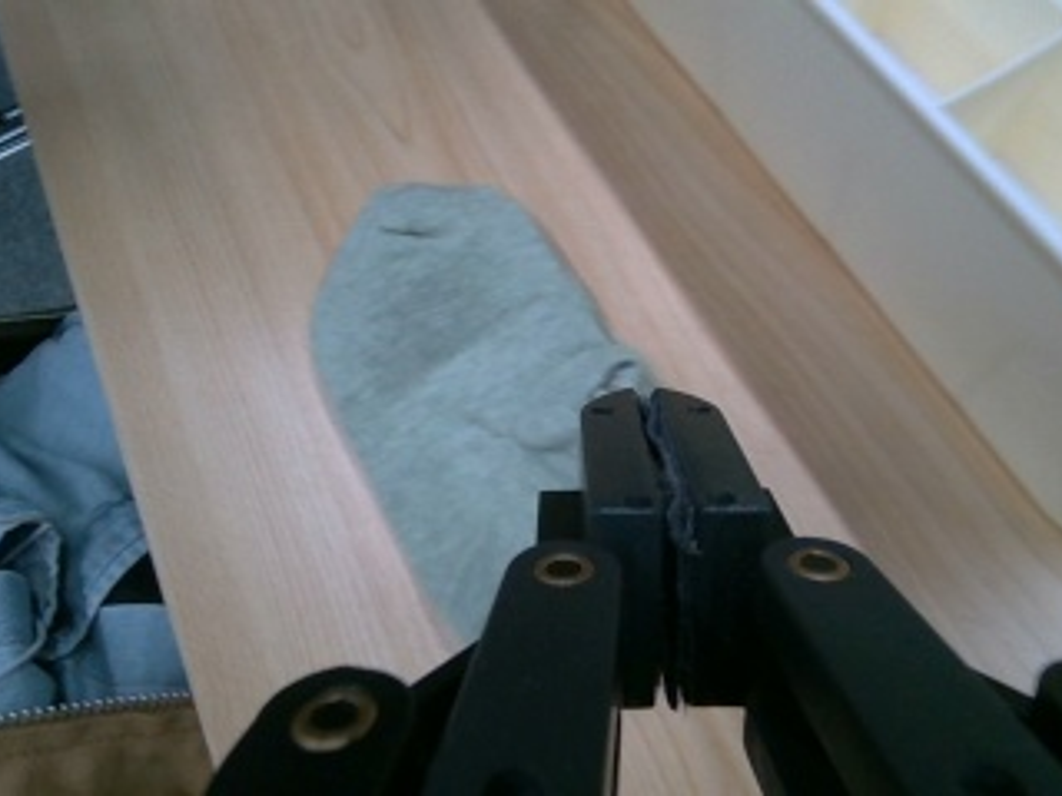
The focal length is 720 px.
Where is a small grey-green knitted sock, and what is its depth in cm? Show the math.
Pixel: (469, 356)
Edge pixels: (367, 460), (586, 292)
Span in pixels = sqrt((586 - 367)^2 + (460 - 292)^2) = 276 px
Physical span: about 8.1 cm
Depth = focal length * physical span / span in pixels = 720 * 8.1 / 276 = 21.1 cm
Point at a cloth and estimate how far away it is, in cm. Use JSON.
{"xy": [11, 519], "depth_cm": 24.4}
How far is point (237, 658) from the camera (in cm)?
19.8
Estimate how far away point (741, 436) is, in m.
0.198
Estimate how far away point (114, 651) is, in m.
0.241
